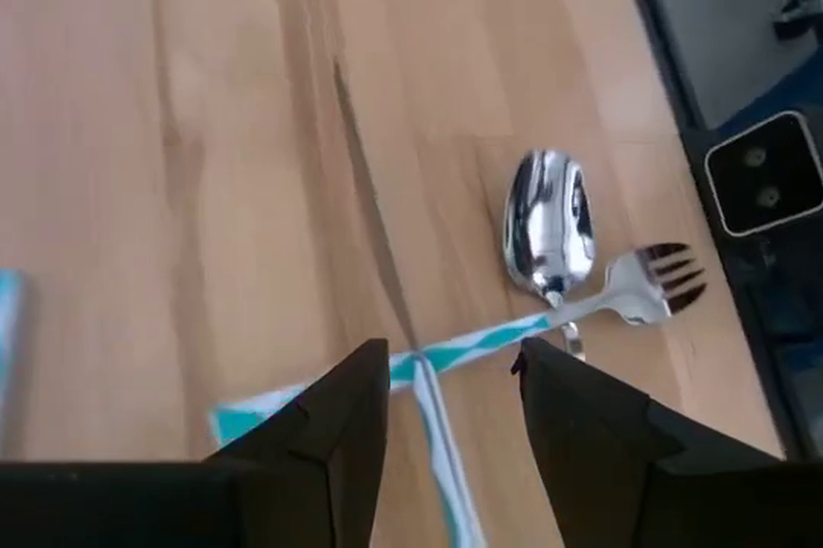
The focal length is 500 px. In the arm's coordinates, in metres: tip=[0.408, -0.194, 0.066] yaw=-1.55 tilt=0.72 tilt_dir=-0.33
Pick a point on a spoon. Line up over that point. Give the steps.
Spoon: at (547, 229)
Going straight down, the gripper lands at: (384, 391)
Offset right in the picture ≈ 0.058 m
Offset up in the picture ≈ 0.060 m
Picture right, in the arm's axes = (cos(yaw), sin(yaw)) = (cos(-1.55), sin(-1.55)) = (0.021, -1.000)
Picture up, in the arm's axes = (-sin(yaw), cos(yaw)) = (1.000, 0.021)
Move = offset right × picture right + offset up × picture up = 0.058 × (0.021, -1.000) + 0.060 × (1.000, 0.021) = (0.061, -0.057) m
Goal = tip + move = (0.408, -0.194) + (0.061, -0.057) = (0.469, -0.251) m
Length of the move = √(0.061² + (-0.057)²) = 0.083 m
Lined up to begin with (within 0.02 m)? 0.083 ≥ 0.02, so no
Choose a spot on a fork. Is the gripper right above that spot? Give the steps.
Fork: at (653, 286)
Going straight down, the gripper lands at: (384, 391)
Offset right in the picture ≈ 0.103 m
Offset up in the picture ≈ 0.041 m
Picture right, in the arm's axes = (cos(yaw), sin(yaw)) = (cos(-1.55), sin(-1.55)) = (0.021, -1.000)
Picture up, in the arm's axes = (-sin(yaw), cos(yaw)) = (1.000, 0.021)
Move = offset right × picture right + offset up × picture up = 0.103 × (0.021, -1.000) + 0.041 × (1.000, 0.021) = (0.043, -0.102) m
Goal = tip + move = (0.408, -0.194) + (0.043, -0.102) = (0.451, -0.296) m
Length of the move = √(0.043² + (-0.102)²) = 0.111 m
Lined up (within 0.02 m)? 0.111 ≥ 0.02, so no
